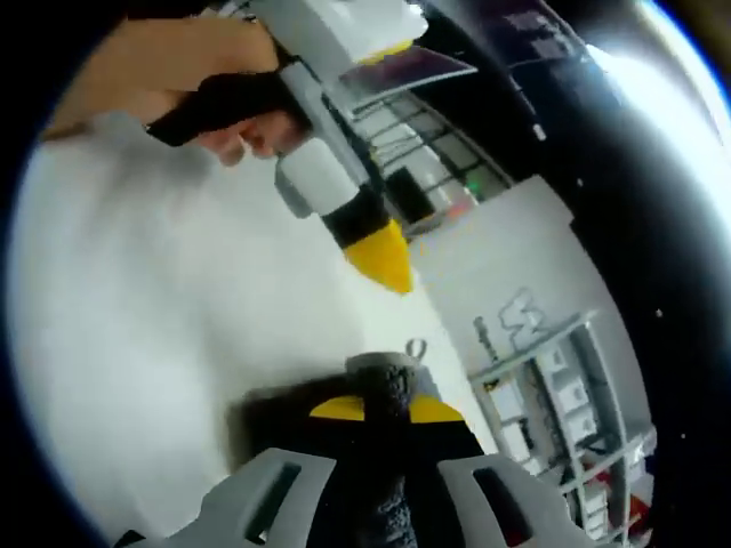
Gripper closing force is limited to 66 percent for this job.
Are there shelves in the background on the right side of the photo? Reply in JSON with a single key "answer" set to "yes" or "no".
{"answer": "yes"}
Roughly how much farther back than pixel (217, 363) is pixel (450, 223)? [centimeters]
Approx. 261.7 cm.
Pixel (539, 264) or pixel (178, 260), farther from camera?
Pixel (539, 264).
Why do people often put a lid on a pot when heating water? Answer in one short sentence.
A lid keeps the heat in so the water boils sooner.
how far is the spot at pixel (308, 297) from pixel (551, 273) in real life
[centimeters]
Approx. 284.0 cm.
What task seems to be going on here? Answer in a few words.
Handling a gripper-like device by hand
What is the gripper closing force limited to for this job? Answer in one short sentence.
The gripper closing force is limited to 66 percent.
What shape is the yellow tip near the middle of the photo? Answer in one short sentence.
It is roughly cone-shaped, narrowing toward a point.
Let me know the depth of the spot at pixel (308, 297). [centimeters]
Approx. 23.3 cm.
